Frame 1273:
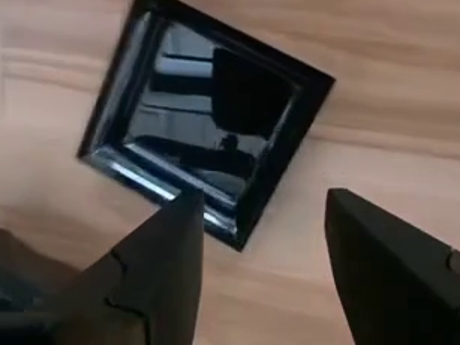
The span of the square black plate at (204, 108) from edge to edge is 65 mm.
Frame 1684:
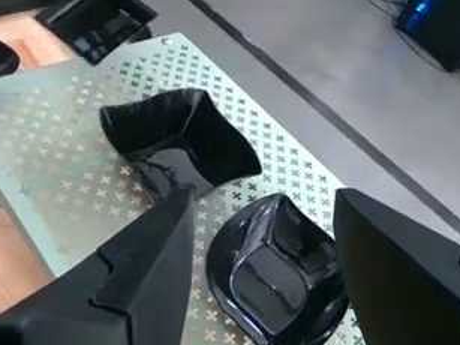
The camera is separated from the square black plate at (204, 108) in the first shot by 157 mm.
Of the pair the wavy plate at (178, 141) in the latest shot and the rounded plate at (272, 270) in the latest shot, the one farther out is the wavy plate.
